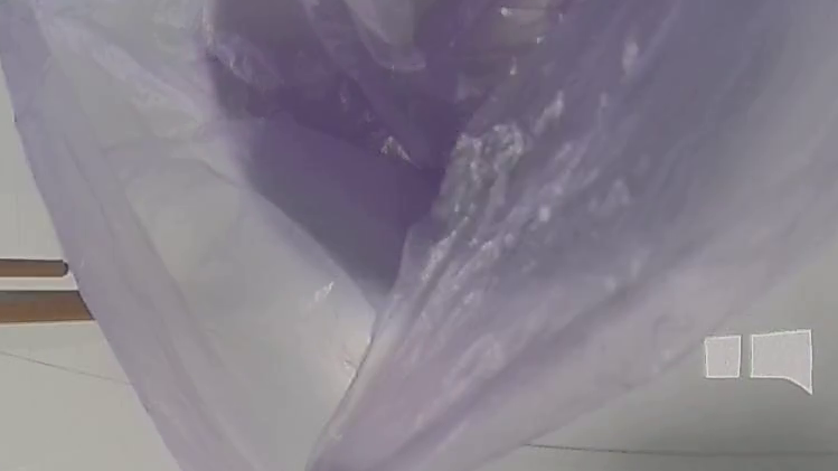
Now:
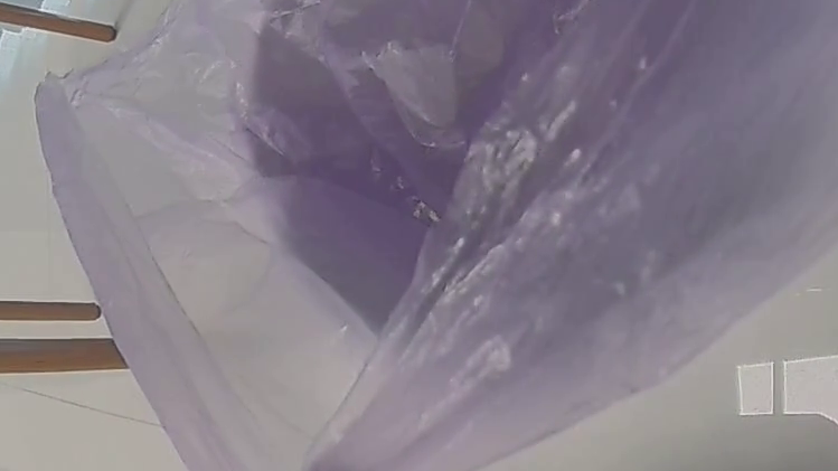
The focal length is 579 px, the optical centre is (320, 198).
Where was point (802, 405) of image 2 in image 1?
[769, 370]
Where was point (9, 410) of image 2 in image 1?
out of view
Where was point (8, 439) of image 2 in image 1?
out of view
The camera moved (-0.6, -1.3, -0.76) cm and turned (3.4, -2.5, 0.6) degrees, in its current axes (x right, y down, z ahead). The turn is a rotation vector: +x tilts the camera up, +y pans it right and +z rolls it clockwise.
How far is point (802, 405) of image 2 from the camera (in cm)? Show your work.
Same point in image 1: (769, 370)
Lens distortion: too large to triangulate
Depth by eye ≈ 27.6 cm
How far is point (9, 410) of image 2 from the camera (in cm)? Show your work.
Same point in image 1: out of view, so can't triangulate
Depth by eye ≈ 113.7 cm
